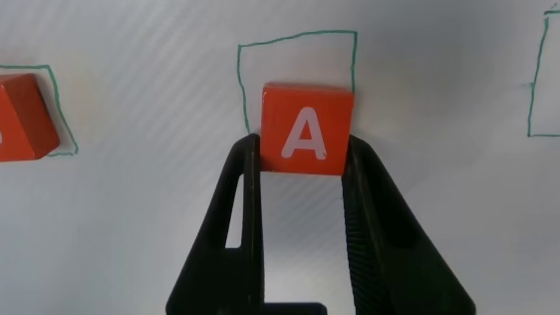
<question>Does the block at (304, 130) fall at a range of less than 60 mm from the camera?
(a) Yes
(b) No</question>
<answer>(b) No</answer>
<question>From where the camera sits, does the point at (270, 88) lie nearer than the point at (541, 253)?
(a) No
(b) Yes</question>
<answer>(b) Yes</answer>
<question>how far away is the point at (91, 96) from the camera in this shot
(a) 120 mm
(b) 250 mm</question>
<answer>(a) 120 mm</answer>
